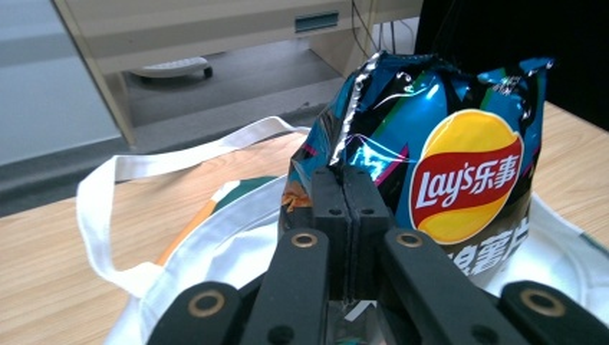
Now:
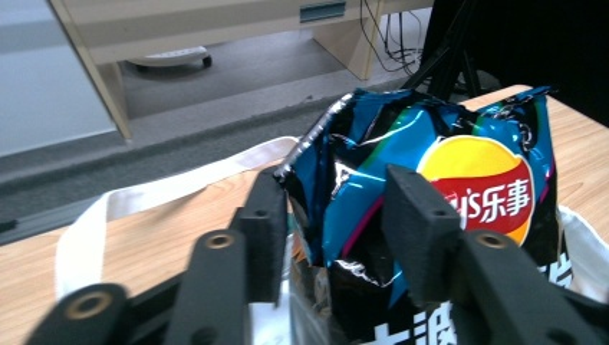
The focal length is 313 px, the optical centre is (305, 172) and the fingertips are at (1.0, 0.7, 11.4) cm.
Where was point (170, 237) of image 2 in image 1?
[168, 203]
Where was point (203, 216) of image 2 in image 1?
[198, 186]
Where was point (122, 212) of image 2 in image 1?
[129, 174]
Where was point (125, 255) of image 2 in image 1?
[130, 216]
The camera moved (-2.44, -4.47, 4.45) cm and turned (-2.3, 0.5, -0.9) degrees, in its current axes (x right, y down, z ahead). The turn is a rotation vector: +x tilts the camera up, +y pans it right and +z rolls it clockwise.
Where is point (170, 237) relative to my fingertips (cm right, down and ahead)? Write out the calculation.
Same point in image 1: (168, 203)
Lens distortion: small
Without the rotation = (168, 203) rotated by (2.3, -0.5, 0.9) degrees = (165, 188)
Disparity in y = 188 - 237 = -49 px
Pixels from centre = 188 - 172 = 16 px
Depth = (focal length × move down - pixels from centre × move ahead) / disparity = (313 × (-4.47) - 16 × 4.45) / (-49) = (-1399.11 - 71.2) / (-49) = -1470.31 / (-49) = 30.0 cm
Right of the camera = (x - centre x) × depth / focal length = (170 - 305) × 30.0 / 313 = -12.9 cm
Down from the camera = (y - centre y) × depth / focal length = (237 - 172) × 30.0 / 313 = 6.2 cm
From the fingertips = (right, down, depth) - fingertips = (-12.9, 6.2, 30.0) - (1.0, 0.7, 11.4) = (-13.9, 5.5, 18.6) cm
Between the fingers? no
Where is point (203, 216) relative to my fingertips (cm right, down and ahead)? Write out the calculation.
Same point in image 1: (198, 186)
Lens distortion: small
Without the rotation = (198, 186) rotated by (2.3, -0.5, 0.9) degrees = (195, 172)
Disparity in y = 172 - 216 = -44 px
Pixels from centre = 172 - 172 = 0 px
Depth = (focal length × move down - pixels from centre × move ahead) / disparity = (313 × (-4.47) - 0 × 4.45) / (-44) = (-1399.11 - 0) / (-44) = -1399.11 / (-44) = 31.8 cm
Right of the camera = (x - centre x) × depth / focal length = (203 - 305) × 31.8 / 313 = -10.4 cm
Down from the camera = (y - centre y) × depth / focal length = (216 - 172) × 31.8 / 313 = 4.5 cm
From the fingertips = (right, down, depth) - fingertips = (-10.4, 4.5, 31.8) - (1.0, 0.7, 11.4) = (-11.4, 3.8, 20.4) cm
Between the fingers? no
